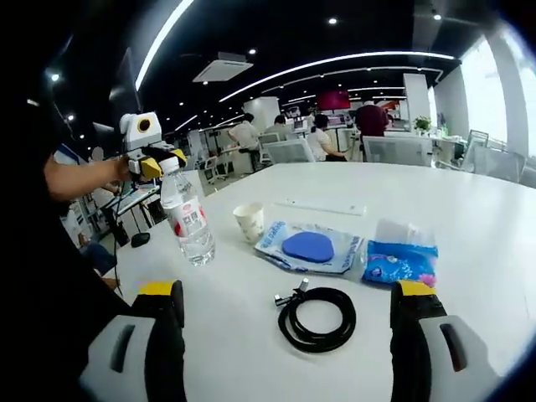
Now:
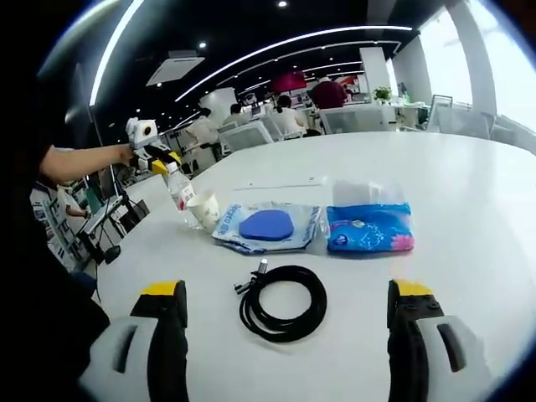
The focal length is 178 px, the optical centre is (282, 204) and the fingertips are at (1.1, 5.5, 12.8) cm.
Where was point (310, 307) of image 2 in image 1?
[341, 326]
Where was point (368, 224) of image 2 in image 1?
[400, 261]
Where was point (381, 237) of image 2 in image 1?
[409, 274]
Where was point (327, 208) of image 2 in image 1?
[369, 242]
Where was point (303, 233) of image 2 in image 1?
[343, 260]
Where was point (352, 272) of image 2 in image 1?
[380, 301]
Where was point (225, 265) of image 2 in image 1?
[266, 277]
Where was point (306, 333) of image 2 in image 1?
[334, 347]
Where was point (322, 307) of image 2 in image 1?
[352, 327]
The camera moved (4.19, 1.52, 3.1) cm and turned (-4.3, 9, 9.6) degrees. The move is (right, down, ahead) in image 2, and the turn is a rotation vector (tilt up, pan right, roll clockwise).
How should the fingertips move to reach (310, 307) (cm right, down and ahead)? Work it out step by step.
Same point in image 1: (341, 326)
Lens distortion: too large to triangulate
Depth ≈ 18.6 cm
Right of the camera ≈ 3.3 cm
Down from the camera ≈ 12.4 cm
From the fingertips = (right, down, depth) − fingertips = (3.3, 12.4, 18.6) − (1.1, 5.5, 12.8) = (2.2, 6.9, 5.8) cm
Between the fingers? no
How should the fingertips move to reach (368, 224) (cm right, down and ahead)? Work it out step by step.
Same point in image 1: (400, 261)
Lens distortion: too large to triangulate
Depth ≈ 24.6 cm
Right of the camera ≈ 12.9 cm
Down from the camera ≈ 3.0 cm
From the fingertips = (right, down, depth) − fingertips = (12.9, 3.0, 24.6) − (1.1, 5.5, 12.8) = (11.8, -2.5, 11.8) cm
Between the fingers? no
